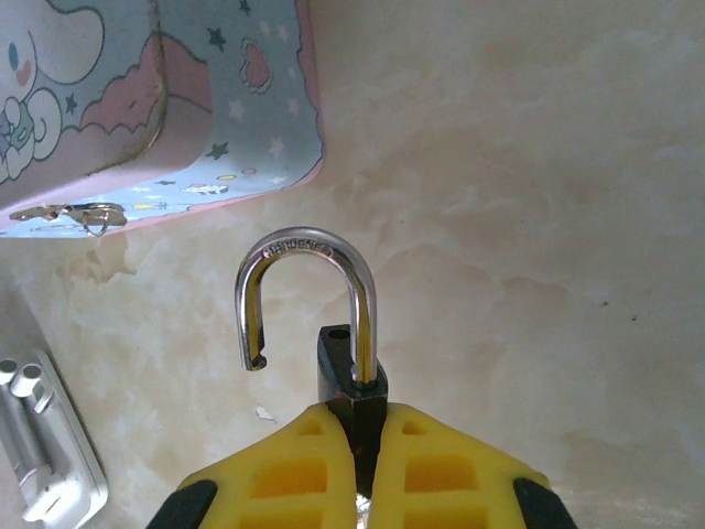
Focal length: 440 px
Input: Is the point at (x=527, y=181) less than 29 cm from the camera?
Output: Yes.
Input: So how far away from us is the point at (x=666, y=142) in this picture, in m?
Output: Close to 0.114 m.
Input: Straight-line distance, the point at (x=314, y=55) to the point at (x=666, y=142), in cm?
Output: Best guess: 12.1 cm.
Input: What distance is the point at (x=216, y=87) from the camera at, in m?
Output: Maybe 0.117 m.
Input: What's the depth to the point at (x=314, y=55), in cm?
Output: The depth is 16.6 cm.
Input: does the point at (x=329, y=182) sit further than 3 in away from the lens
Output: Yes.
